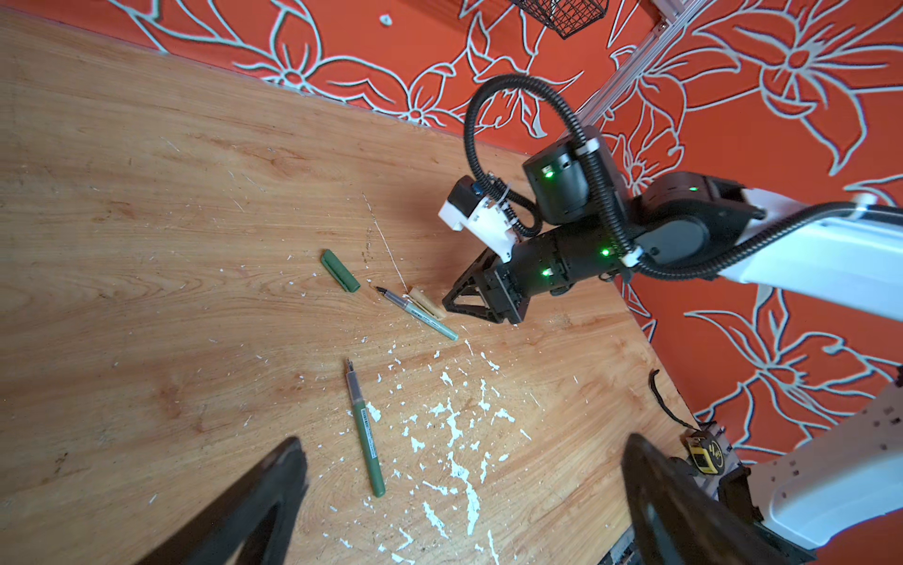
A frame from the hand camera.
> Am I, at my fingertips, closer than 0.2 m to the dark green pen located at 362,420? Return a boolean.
False
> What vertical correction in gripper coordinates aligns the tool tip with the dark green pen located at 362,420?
0.170 m down
